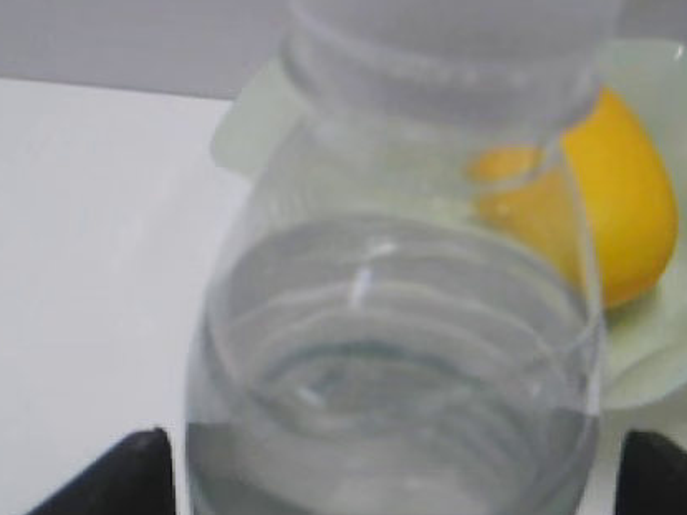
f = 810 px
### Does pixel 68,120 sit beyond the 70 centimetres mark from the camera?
No.

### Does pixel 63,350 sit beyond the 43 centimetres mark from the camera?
No.

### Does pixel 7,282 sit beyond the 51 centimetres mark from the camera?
No.

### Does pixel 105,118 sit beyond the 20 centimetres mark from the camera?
Yes.

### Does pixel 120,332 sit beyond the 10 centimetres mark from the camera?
Yes.

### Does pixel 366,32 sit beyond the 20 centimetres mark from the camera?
Yes.

